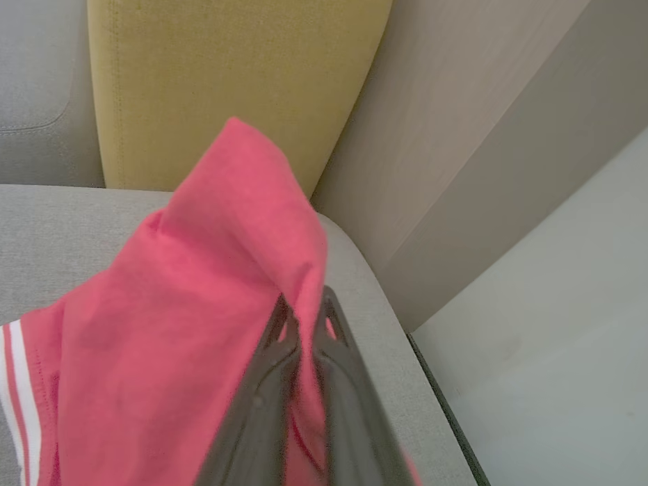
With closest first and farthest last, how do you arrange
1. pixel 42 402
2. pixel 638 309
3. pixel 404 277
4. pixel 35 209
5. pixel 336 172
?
pixel 42 402 → pixel 35 209 → pixel 638 309 → pixel 404 277 → pixel 336 172

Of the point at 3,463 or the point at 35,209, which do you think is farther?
the point at 35,209

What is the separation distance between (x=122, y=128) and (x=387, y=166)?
1.060 ft

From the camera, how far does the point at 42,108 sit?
42.8 cm

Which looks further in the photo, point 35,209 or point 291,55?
point 291,55

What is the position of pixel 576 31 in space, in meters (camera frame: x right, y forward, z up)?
(0.196, 0.281, 0.164)

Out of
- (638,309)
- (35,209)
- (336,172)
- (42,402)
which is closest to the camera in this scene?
(42,402)

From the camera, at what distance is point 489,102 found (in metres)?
0.336

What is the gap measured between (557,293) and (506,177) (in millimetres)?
171

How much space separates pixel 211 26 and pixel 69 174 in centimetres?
28.3

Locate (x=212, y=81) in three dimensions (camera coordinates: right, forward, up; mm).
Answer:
(-117, 364, 169)

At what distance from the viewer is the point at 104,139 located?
41.9 centimetres

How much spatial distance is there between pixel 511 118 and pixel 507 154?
0.145 feet

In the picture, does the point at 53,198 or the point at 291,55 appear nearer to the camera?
the point at 53,198

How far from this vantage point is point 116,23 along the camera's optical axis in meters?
0.317

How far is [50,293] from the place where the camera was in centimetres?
23.2

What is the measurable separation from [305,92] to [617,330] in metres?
0.439

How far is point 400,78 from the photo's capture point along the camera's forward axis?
433 mm

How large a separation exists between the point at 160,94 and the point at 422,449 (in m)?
0.423

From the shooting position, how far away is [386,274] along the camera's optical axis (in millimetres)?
468

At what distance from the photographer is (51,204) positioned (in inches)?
11.56

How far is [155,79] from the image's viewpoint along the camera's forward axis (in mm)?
349

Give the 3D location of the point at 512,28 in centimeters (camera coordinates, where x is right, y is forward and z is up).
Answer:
(16.5, 31.7, 18.8)
